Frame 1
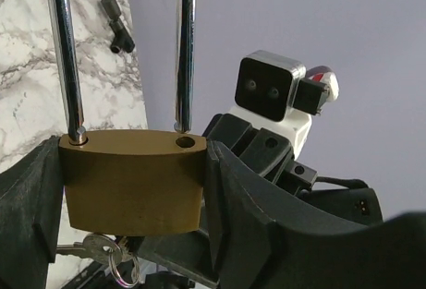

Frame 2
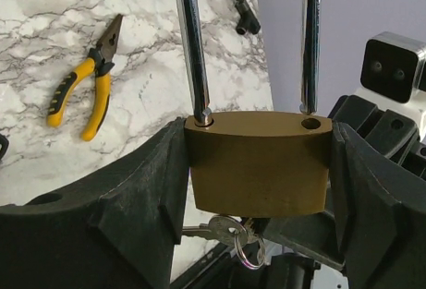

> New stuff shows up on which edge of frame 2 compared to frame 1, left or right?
left
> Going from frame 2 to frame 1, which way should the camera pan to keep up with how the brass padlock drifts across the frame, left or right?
left
